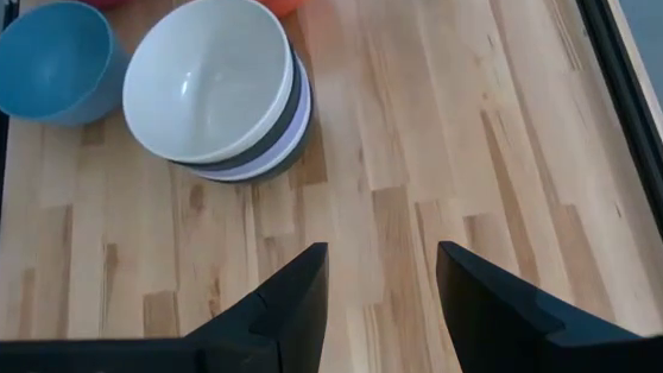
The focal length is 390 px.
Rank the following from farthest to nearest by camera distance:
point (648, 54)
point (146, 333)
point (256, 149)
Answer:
point (648, 54), point (146, 333), point (256, 149)

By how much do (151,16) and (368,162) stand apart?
1.193 ft

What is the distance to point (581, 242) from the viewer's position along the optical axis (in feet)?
1.232

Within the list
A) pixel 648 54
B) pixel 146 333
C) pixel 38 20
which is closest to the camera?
pixel 146 333

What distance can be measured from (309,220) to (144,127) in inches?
7.36

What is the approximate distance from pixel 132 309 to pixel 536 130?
0.486 metres

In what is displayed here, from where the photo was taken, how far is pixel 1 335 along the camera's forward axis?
1.469 feet

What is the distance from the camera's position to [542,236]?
383 millimetres

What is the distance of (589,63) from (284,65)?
35.0 cm

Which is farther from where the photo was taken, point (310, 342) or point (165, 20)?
point (165, 20)

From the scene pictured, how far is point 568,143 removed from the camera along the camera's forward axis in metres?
0.403

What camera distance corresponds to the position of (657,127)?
379 millimetres

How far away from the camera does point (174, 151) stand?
320 millimetres

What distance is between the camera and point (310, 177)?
0.439 m

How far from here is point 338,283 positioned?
404 mm

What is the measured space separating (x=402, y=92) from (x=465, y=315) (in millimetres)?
394

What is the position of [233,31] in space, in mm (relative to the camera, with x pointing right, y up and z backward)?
(-87, 138, -350)

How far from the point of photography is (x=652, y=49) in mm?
1282

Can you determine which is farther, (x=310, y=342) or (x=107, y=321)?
(x=107, y=321)

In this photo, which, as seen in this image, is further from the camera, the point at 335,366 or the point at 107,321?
the point at 107,321

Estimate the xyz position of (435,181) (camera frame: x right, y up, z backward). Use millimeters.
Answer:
(114, 6, -416)

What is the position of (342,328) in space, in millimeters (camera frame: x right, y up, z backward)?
(12, -145, -392)

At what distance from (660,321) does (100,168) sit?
0.629 m
